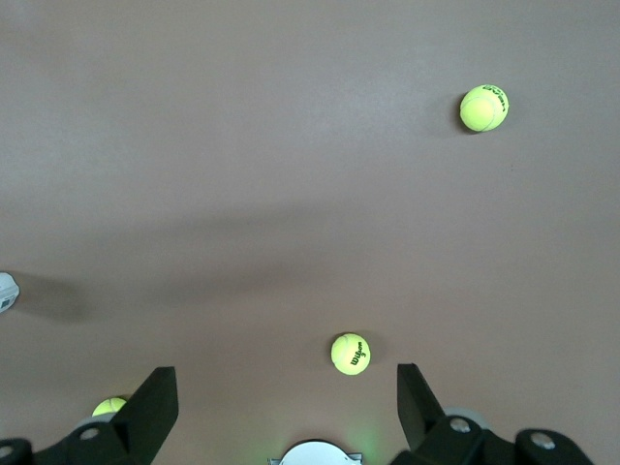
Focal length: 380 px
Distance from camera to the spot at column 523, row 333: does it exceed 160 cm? no
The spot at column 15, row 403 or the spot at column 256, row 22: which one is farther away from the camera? The spot at column 15, row 403 is farther.
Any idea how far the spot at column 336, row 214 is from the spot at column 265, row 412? ~41.3 cm
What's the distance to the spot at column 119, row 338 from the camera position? The camera is 69.6 cm from the spot at column 119, row 338.
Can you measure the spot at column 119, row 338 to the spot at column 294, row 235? Around 38.4 cm, point to point.
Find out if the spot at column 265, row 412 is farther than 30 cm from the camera yes
